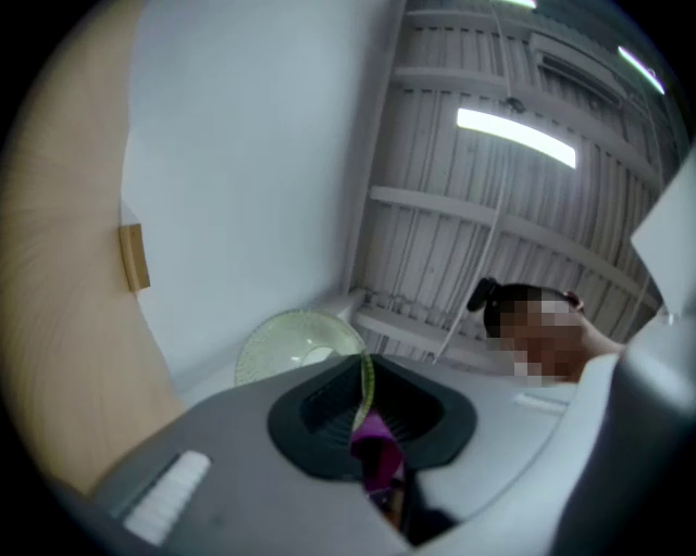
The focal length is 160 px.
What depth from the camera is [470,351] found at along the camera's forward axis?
1.575 meters

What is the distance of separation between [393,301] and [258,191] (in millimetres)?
1913

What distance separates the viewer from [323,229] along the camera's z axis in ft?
4.612

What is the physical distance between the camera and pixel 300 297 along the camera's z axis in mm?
1397

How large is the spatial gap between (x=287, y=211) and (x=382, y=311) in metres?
1.692

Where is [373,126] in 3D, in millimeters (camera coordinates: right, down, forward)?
(186, -1573, 1366)

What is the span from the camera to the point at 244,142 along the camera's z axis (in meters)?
0.617

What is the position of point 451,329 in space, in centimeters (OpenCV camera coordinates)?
(100.3, 56.9, 152.6)

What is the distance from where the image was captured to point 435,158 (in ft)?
4.949

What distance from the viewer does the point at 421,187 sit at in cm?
166.8

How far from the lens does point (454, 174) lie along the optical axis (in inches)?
58.06

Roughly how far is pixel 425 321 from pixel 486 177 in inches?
73.88

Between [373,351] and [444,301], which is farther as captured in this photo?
[373,351]

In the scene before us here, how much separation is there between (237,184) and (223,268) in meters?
0.459

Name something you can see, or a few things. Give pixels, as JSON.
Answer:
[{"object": "green bowl", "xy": [300, 348]}]

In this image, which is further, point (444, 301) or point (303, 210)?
point (444, 301)

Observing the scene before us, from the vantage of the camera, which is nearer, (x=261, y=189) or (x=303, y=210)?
(x=261, y=189)

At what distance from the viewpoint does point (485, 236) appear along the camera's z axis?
4.885 feet
